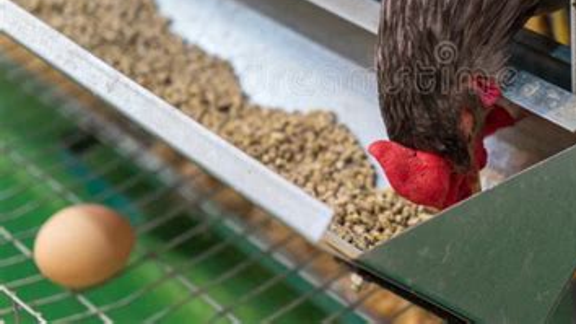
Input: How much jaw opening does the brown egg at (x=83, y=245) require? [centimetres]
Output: 4.1 centimetres
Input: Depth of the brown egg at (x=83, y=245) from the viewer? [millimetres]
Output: 963 millimetres
